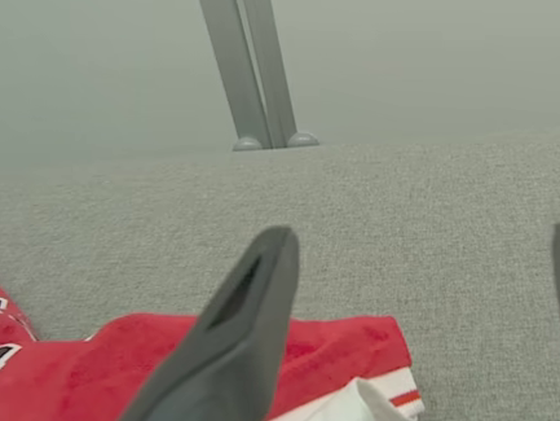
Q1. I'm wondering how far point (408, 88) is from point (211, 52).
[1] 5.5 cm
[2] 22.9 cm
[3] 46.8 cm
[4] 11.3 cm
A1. 2

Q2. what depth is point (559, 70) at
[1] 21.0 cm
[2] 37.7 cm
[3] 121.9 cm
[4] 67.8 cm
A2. 4

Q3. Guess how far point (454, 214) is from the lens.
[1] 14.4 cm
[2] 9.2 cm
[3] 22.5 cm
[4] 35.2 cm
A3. 4

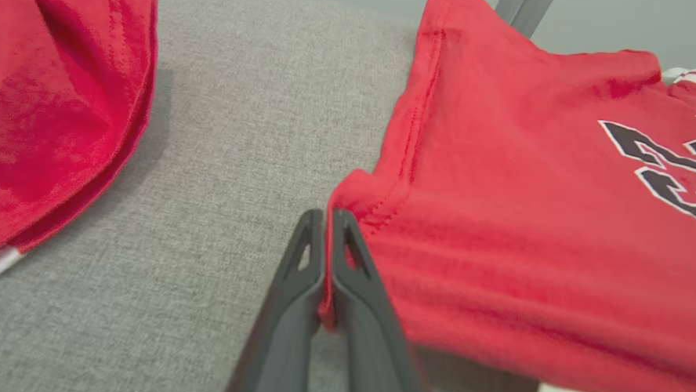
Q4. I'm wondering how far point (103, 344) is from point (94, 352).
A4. 0.3 cm

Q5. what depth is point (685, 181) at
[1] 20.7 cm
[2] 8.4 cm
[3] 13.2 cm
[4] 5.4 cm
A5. 1

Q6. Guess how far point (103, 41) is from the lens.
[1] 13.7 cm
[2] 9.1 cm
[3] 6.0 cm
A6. 1

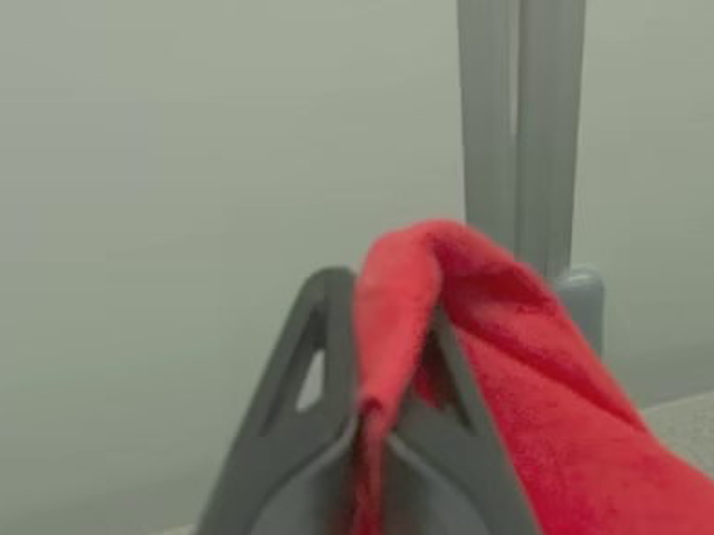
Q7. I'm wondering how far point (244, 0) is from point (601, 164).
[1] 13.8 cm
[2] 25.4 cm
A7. 2

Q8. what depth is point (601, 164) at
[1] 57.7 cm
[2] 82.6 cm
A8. 1

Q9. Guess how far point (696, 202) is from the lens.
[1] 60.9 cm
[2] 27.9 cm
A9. 1

